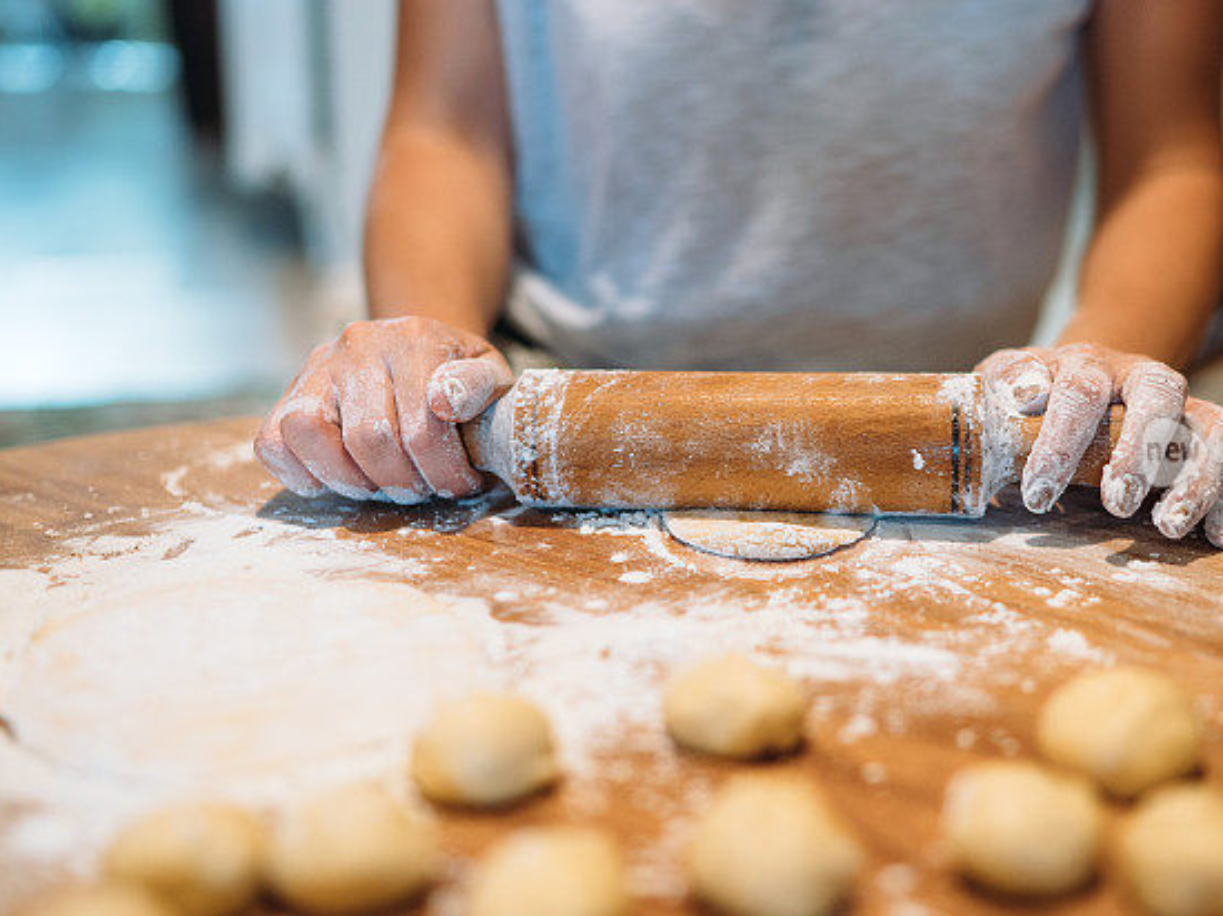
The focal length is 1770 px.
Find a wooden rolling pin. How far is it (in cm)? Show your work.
Location: (759, 441)
Edges: (465, 436), (1106, 445)
Size in the image = sqrt((1106 - 465)^2 + (445 - 436)^2) = 641 px
Actual size: about 23.6 cm
Depth = focal length * actual size / size in the image = 1770 * 23.6 / 641 = 65.2 cm
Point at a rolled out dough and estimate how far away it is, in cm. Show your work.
Location: (766, 532)
Edges: (665, 530), (868, 534)
Size in the image = sqrt((868 - 665)^2 + (534 - 530)^2) = 203 px
Actual size: about 7.4 cm
Depth = focal length * actual size / size in the image = 1770 * 7.4 / 203 = 64.5 cm
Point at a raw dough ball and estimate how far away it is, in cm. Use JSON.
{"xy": [1201, 859], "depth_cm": 44.8}
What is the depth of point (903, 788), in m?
0.50
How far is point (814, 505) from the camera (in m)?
0.66
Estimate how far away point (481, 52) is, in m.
0.95
